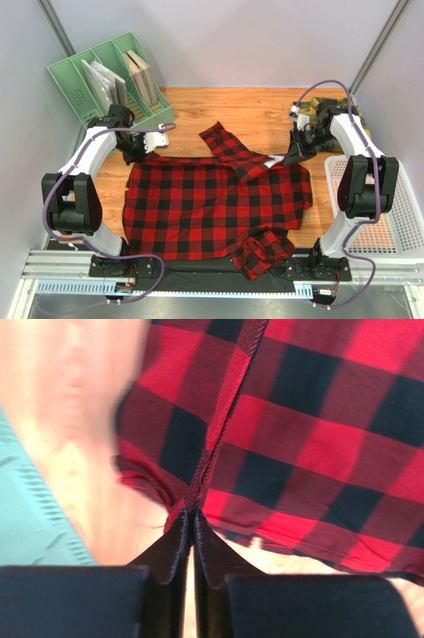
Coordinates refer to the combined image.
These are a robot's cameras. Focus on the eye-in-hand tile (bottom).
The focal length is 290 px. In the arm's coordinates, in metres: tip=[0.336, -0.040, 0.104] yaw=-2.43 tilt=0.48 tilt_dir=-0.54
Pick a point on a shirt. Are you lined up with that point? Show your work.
Shirt: at (331, 432)
Going straight down, the gripper lands at: (211, 459)
Error right in the image ≈ 0.088 m
Error up in the image ≈ 0.026 m
Image right, in the arm's axes = (cos(yaw), sin(yaw)) = (cos(-2.43), sin(-2.43)) = (-0.757, -0.653)
Image up, in the arm's axes = (-sin(yaw), cos(yaw)) = (0.653, -0.757)
Move = error right · image right + error up · image up = 0.088 · (-0.757, -0.653) + 0.026 · (0.653, -0.757) = (-0.050, -0.077) m
Goal = tip + move = (0.336, -0.040) + (-0.050, -0.077) = (0.286, -0.117) m
Distance to move = √((-0.050)² + (-0.077)²) = 0.092 m
Lined up (within 0.02 m)? 0.092 ≥ 0.02, so no
